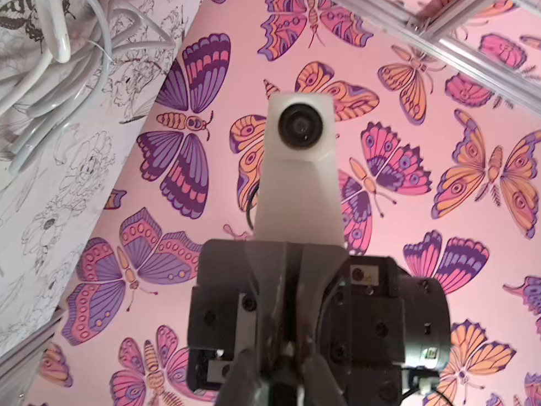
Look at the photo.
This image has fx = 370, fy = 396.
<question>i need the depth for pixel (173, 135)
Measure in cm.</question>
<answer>Approximately 68.3 cm.</answer>
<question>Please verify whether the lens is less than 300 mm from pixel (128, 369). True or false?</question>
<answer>False</answer>
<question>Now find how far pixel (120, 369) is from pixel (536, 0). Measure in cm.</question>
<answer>I get 87.1 cm.</answer>
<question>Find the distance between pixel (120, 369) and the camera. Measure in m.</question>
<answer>Depth: 0.715 m.</answer>
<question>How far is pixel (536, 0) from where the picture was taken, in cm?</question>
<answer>48.3 cm or so.</answer>
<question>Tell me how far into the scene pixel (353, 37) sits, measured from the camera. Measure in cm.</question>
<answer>Somewhere near 67.8 cm.</answer>
